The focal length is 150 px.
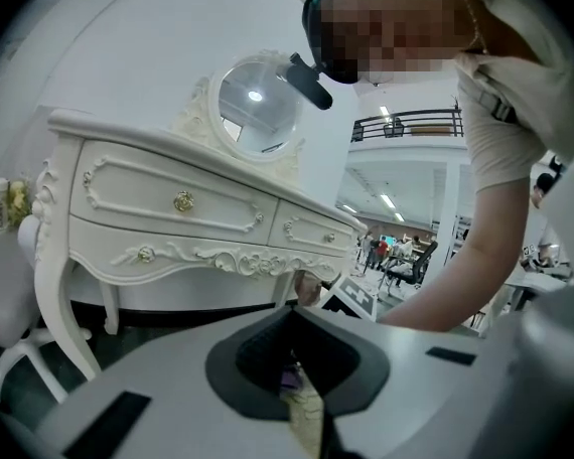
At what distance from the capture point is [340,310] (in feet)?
0.50

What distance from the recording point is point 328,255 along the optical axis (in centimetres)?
50.3

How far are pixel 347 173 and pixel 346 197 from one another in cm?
98.3

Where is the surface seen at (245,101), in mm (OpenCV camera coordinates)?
(-209, -643, 611)

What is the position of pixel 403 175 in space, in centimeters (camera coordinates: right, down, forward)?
(285.7, -133.3, 307.9)

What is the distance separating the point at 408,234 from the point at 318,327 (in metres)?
6.42

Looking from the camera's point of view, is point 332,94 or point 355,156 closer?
point 332,94

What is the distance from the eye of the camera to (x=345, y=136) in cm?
111.9

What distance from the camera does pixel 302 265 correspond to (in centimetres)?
44.5

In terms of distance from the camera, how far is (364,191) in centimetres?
457.4

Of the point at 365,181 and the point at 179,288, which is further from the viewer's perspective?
the point at 365,181

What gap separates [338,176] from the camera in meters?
1.14

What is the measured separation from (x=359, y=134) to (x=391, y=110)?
1.25m

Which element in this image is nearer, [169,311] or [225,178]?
[225,178]

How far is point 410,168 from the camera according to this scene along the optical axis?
257.6 centimetres

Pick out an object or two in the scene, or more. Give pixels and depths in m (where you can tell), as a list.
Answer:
- round mirror (259, 98)
- ornate white dressing table (166, 214): 0.204 m

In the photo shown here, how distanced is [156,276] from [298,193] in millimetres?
343

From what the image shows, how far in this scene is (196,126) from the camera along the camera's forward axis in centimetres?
48.7
